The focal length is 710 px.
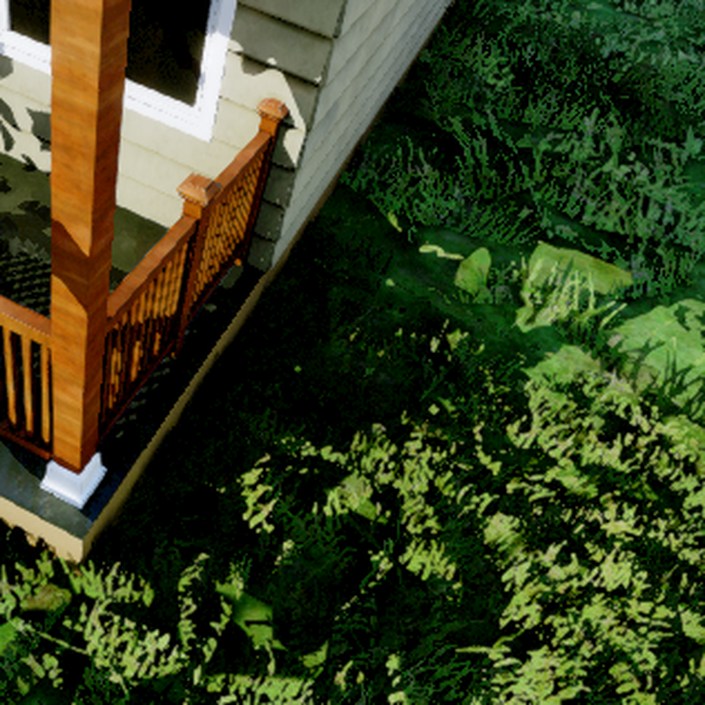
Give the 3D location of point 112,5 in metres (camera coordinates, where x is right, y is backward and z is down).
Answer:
(-0.54, -1.50, -0.78)

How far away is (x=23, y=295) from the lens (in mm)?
3607

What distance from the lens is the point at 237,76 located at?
11.5ft

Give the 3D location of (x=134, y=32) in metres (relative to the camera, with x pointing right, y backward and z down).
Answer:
(-1.16, -3.54, -1.69)

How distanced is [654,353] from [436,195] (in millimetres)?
2052

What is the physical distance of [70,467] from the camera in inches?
112

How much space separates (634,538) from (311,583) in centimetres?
194

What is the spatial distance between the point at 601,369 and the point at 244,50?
10.8 ft

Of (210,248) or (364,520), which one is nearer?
(210,248)

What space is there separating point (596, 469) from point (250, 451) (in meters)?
2.12

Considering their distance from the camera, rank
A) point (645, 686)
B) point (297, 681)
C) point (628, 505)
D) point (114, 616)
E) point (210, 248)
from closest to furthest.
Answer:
1. point (114, 616)
2. point (297, 681)
3. point (210, 248)
4. point (645, 686)
5. point (628, 505)

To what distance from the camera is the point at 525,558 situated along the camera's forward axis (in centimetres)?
401

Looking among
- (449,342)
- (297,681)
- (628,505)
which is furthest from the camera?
(449,342)

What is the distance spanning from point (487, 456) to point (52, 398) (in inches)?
104

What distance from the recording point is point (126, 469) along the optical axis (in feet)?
10.4

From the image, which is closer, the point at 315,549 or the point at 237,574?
the point at 237,574

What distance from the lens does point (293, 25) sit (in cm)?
325

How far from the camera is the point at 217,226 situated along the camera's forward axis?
344cm

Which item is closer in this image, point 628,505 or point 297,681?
point 297,681

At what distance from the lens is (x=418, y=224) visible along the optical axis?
5.76 metres

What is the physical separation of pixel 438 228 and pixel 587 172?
2.14 m

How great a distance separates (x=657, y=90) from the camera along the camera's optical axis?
29.0ft

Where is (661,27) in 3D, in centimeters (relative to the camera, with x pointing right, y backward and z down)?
(427, -1056, -463)
